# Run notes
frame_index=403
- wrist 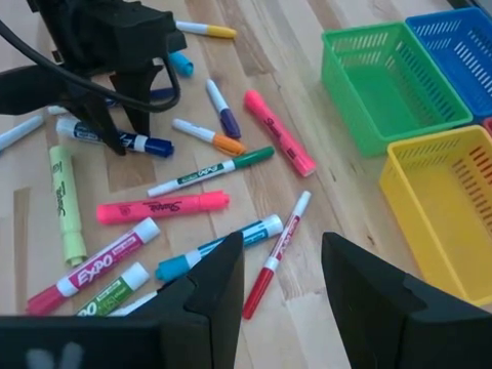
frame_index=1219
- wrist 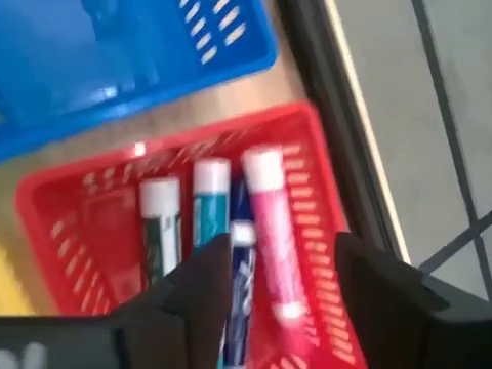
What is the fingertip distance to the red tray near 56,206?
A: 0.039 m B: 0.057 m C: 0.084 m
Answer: C: 0.084 m
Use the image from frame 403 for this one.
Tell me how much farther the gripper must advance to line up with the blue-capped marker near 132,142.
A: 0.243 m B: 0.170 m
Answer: A: 0.243 m
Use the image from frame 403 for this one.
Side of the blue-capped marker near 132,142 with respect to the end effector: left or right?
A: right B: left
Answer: B: left
